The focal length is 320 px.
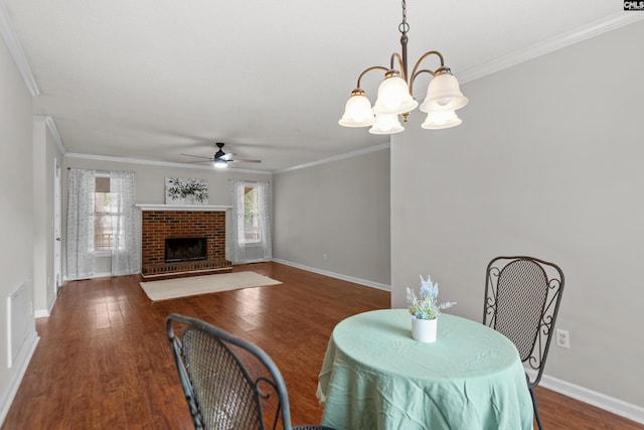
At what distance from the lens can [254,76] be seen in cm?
277

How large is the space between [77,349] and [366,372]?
311cm

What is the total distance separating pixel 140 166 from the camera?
6.82 m

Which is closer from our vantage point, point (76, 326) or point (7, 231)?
point (7, 231)

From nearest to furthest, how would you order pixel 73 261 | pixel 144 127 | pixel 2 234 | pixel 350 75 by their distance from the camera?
1. pixel 2 234
2. pixel 350 75
3. pixel 144 127
4. pixel 73 261

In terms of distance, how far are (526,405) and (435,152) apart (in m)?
2.23

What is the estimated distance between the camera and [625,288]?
197 centimetres

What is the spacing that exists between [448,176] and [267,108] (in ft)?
6.81

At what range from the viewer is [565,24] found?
2.05m

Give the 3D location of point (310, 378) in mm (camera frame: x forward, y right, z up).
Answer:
(2479, -90, -1274)

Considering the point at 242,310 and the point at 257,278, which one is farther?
the point at 257,278

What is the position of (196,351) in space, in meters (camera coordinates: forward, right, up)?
(0.96, -0.38, -0.41)

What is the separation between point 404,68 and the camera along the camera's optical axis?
1.52 metres

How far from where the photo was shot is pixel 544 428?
1885 millimetres

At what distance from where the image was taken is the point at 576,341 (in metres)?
2.16

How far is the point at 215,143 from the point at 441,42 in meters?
3.94

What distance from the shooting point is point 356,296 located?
194 inches

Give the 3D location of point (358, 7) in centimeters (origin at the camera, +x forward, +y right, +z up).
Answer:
(186, 21, 121)

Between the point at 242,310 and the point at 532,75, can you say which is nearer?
the point at 532,75

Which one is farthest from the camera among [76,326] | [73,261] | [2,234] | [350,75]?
[73,261]

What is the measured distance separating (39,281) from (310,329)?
10.8 ft

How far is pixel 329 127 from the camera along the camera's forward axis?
4.33 metres

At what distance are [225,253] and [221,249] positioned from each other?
0.57ft
